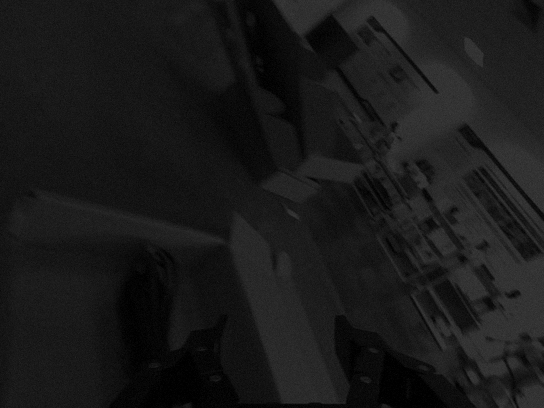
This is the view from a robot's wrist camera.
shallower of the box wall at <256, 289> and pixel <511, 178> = box wall at <256, 289>
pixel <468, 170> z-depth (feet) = 19.4
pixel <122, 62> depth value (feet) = 1.5
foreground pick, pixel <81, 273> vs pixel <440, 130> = pixel <81, 273>
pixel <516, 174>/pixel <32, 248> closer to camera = pixel <32, 248>
